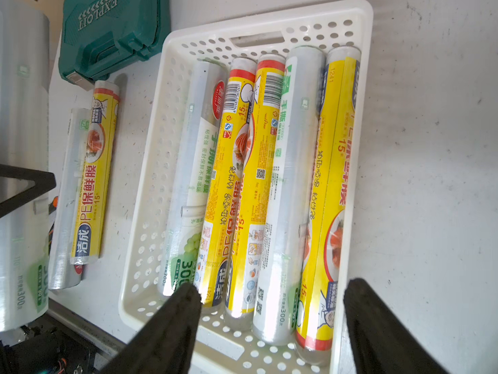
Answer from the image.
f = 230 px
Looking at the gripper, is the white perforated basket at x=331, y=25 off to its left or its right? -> Right, as far as I can tell.
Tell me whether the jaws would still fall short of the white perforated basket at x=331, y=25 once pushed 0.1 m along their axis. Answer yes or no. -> Yes.
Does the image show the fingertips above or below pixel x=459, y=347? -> The fingertips appear above pixel x=459, y=347 in the image.
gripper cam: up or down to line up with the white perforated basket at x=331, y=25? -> I'd say up.
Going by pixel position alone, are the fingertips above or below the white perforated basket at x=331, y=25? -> The fingertips appear below the white perforated basket at x=331, y=25 in the image.
